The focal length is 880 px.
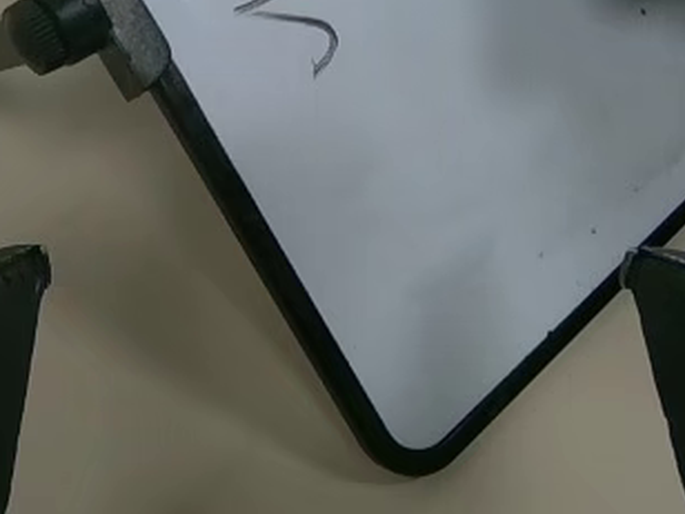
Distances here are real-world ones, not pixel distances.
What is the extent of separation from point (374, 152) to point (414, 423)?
4.5 centimetres

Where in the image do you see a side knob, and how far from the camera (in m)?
[58, 21], 0.109 m

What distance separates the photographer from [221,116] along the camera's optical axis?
129 millimetres

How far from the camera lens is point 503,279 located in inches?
6.20

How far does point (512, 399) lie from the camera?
0.158m

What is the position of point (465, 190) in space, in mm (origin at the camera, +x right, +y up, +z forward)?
(21, 12, 153)

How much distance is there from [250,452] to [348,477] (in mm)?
17

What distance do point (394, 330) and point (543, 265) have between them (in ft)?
0.113

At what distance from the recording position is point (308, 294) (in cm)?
13.6

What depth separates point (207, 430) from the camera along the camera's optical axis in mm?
145

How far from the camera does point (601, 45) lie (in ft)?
0.560

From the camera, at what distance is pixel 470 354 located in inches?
6.02

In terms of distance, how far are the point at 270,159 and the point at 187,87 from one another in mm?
17

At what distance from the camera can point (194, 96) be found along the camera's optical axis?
12.7 centimetres

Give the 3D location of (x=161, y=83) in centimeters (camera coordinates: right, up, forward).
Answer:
(-2.6, 2.5, 12.3)
